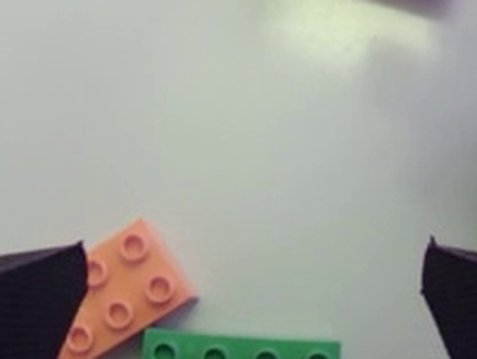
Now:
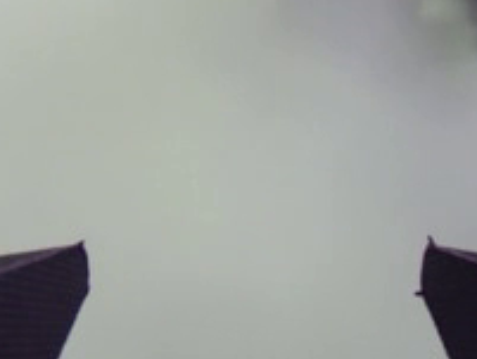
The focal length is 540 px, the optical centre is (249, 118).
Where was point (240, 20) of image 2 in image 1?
[268, 286]
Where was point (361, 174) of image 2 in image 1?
out of view
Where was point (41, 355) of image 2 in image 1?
on the gripper
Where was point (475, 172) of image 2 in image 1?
out of view
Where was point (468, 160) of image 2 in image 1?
out of view
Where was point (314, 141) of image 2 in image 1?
out of view
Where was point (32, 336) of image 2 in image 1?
on the gripper
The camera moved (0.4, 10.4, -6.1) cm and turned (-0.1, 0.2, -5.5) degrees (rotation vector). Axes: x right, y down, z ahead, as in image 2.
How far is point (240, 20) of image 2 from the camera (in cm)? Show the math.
Match in image 1: (268, 286)
Lens distortion: too large to triangulate
Depth by eye ≈ 24.5 cm
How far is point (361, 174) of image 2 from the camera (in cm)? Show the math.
Match in image 1: out of view, so can't triangulate
Depth by eye ≈ 22.2 cm
